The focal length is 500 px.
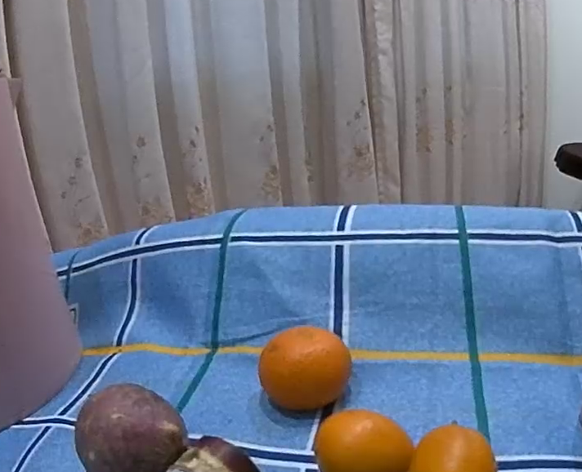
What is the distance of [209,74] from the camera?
1118 millimetres

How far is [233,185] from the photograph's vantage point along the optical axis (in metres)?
1.204

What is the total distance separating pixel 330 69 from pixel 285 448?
1.190 metres

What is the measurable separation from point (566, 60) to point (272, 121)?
5.759ft

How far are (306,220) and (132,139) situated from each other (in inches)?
28.11

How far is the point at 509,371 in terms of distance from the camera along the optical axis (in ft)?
0.795

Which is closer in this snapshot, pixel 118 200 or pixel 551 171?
pixel 118 200

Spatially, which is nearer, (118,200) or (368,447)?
(368,447)

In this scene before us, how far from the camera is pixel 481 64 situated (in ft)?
5.968

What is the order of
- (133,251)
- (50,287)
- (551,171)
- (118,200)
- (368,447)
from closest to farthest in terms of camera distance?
(368,447), (50,287), (133,251), (118,200), (551,171)

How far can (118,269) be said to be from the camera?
36.8 cm

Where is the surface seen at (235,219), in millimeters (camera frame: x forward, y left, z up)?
(361, 40, 13)

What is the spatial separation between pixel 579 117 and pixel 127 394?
8.304 ft

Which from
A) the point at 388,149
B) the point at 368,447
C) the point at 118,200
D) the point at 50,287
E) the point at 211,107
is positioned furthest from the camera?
the point at 388,149

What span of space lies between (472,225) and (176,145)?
862 millimetres

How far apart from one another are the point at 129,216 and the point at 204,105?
31.1 centimetres

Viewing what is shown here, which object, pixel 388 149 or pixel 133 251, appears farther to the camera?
pixel 388 149

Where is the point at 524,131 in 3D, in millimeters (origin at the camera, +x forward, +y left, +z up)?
(2102, -1039, 524)

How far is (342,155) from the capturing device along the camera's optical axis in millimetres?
1333

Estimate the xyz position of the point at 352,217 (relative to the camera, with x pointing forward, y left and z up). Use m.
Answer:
(0.334, -0.041, 0.013)

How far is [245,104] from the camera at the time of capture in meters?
1.157

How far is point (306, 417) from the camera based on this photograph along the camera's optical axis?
23.7cm

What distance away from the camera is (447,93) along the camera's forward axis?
168.1cm
